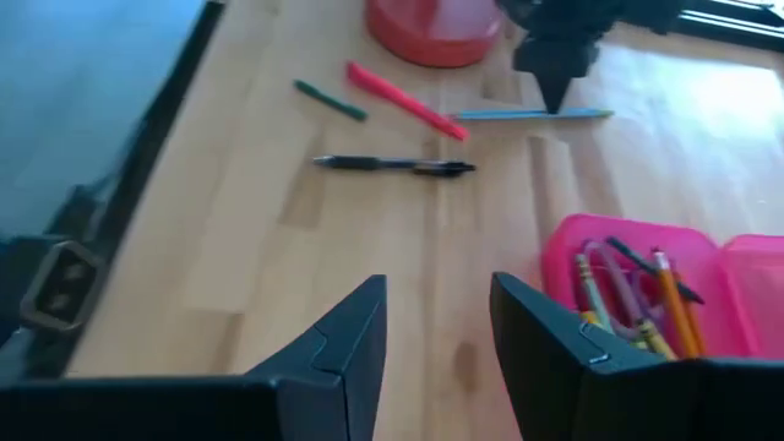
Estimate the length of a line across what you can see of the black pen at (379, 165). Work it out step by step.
True span ≈ 13.8 cm
Edge pixels: (314, 162), (474, 170)
Span in pixels = √((474 − 314)² + (170 − 162)²) = 160 px
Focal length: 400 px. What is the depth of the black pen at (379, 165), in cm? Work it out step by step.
Depth = focal length × true span ÷ span in pixels = 400 × 13.8 ÷ 160 = 34.5 cm
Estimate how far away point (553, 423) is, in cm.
7.0
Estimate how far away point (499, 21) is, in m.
0.425
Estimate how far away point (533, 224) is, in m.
0.340
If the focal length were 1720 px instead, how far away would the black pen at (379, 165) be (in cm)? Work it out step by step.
Depth = focal length × true span ÷ span in pixels = 1720 × 13.8 ÷ 160 = 148.3 cm
